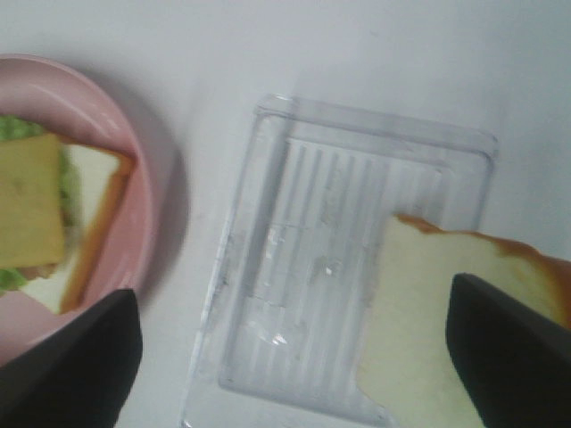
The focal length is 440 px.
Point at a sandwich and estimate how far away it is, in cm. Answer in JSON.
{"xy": [62, 186], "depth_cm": 27.9}
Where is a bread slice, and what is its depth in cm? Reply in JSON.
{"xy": [103, 169], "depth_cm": 27.9}
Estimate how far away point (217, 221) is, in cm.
29.7
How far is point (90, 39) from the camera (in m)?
0.309
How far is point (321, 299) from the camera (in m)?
0.289
